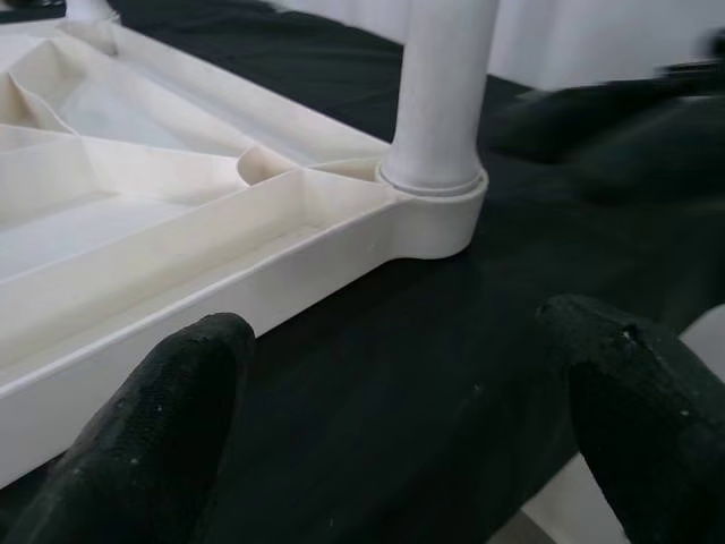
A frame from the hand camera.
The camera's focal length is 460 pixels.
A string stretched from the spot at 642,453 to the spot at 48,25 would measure 59.0 centimeters.
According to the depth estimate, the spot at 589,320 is 8.3 centimeters from the camera.
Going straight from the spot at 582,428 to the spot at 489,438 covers 12.9 centimeters.
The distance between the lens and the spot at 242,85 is 38.1 centimeters.
